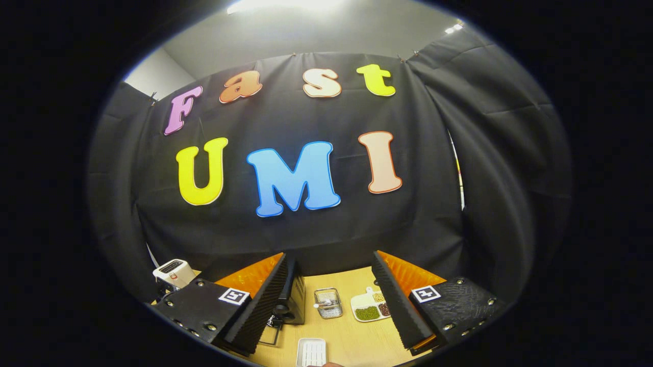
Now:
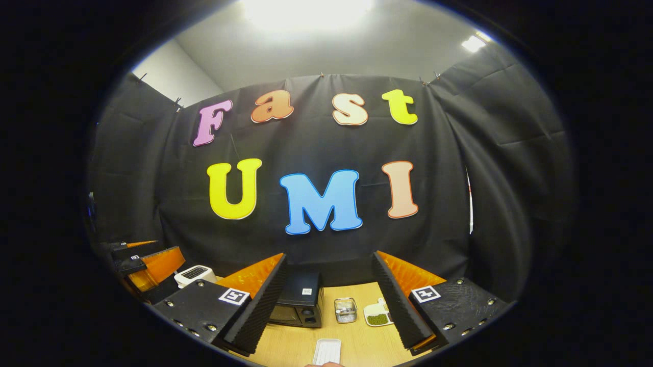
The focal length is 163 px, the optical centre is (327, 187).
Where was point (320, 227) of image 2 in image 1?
[294, 207]
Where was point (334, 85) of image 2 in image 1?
[306, 62]
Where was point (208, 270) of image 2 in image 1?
[183, 263]
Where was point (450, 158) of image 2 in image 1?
[433, 130]
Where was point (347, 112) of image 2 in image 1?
[319, 85]
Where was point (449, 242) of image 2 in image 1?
[440, 220]
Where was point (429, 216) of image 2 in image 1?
[415, 190]
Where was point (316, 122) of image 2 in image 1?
[286, 97]
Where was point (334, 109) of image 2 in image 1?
[305, 83]
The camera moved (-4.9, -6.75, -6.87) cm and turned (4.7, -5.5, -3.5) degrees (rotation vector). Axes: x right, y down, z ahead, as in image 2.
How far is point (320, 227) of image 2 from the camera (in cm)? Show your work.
Same point in image 1: (294, 207)
Lens distortion: too large to triangulate
Depth ≈ 70.1 cm
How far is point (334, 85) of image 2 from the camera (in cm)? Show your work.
Same point in image 1: (306, 62)
Lens distortion: too large to triangulate
Depth ≈ 80.9 cm
